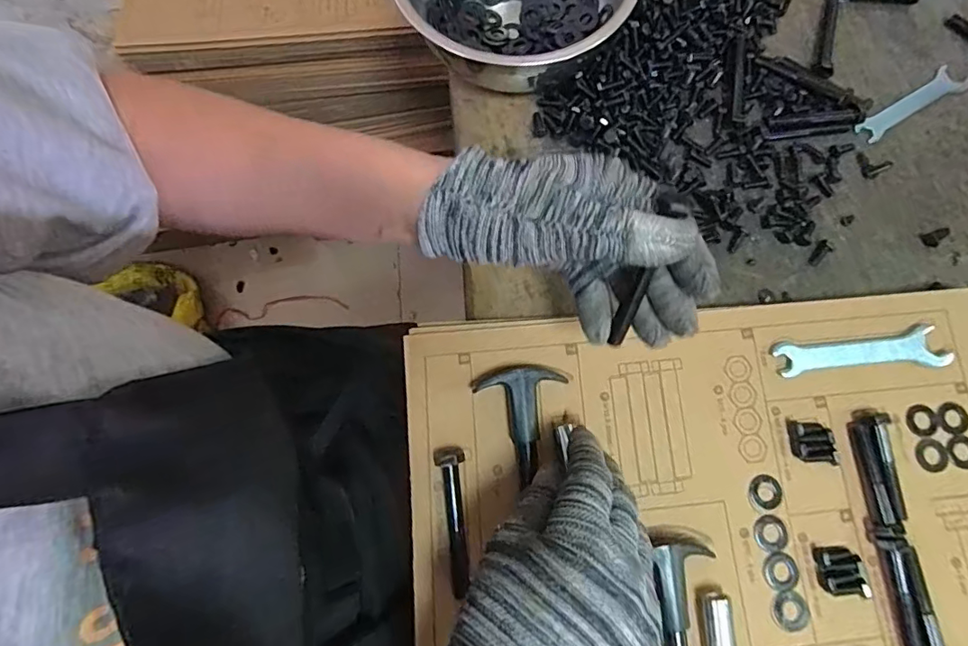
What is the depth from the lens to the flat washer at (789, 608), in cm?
29.3
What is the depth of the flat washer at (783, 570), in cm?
30.0
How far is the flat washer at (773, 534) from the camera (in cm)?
30.7
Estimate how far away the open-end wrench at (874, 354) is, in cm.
33.3
